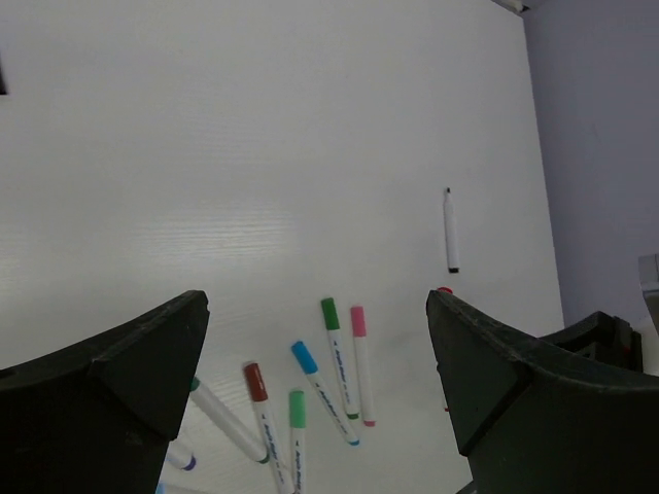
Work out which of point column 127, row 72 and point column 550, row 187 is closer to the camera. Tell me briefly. Point column 127, row 72, I think.
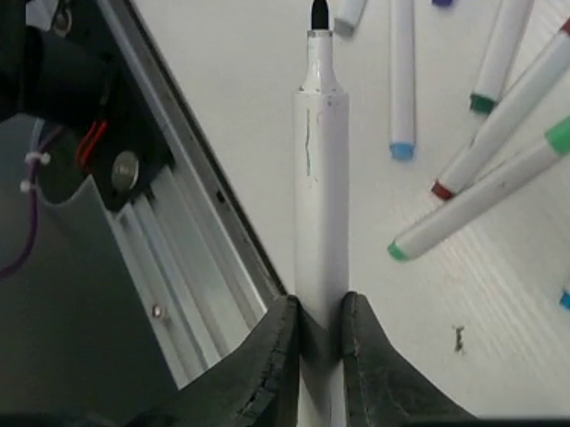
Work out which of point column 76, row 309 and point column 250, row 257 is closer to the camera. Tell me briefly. Point column 250, row 257, I think.
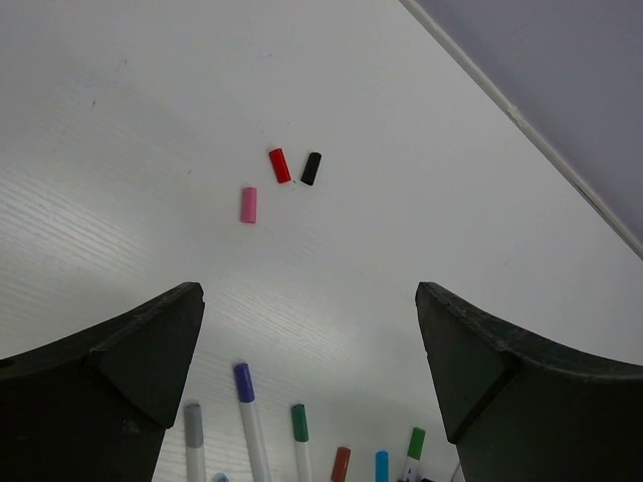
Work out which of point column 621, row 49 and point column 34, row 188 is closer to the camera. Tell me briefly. Point column 34, row 188, I think.
